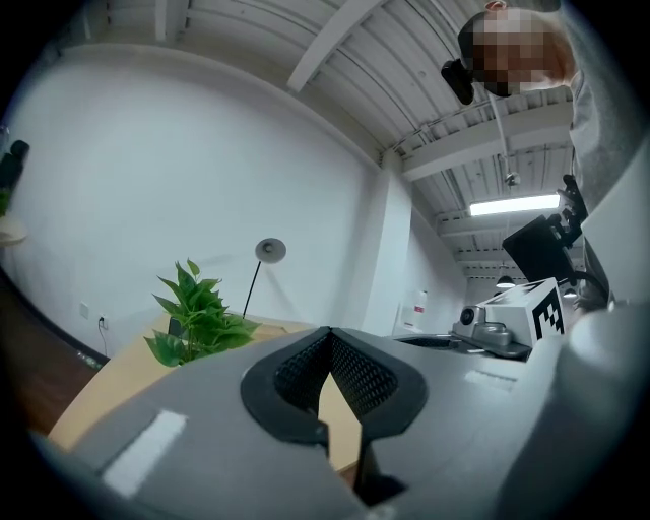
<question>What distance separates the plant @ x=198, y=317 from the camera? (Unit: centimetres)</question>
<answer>Estimated at 22.7 centimetres.</answer>
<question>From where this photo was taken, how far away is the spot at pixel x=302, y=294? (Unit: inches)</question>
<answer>46.0 inches.</answer>
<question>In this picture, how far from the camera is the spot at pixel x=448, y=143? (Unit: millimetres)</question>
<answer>1160 millimetres from the camera.</answer>
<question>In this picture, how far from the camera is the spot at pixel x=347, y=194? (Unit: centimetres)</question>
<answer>145.9 centimetres.</answer>
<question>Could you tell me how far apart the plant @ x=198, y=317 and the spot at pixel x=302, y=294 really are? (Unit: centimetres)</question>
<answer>Somewhere around 95.9 centimetres.</answer>
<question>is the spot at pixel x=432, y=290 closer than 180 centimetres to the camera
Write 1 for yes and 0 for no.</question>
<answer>0</answer>
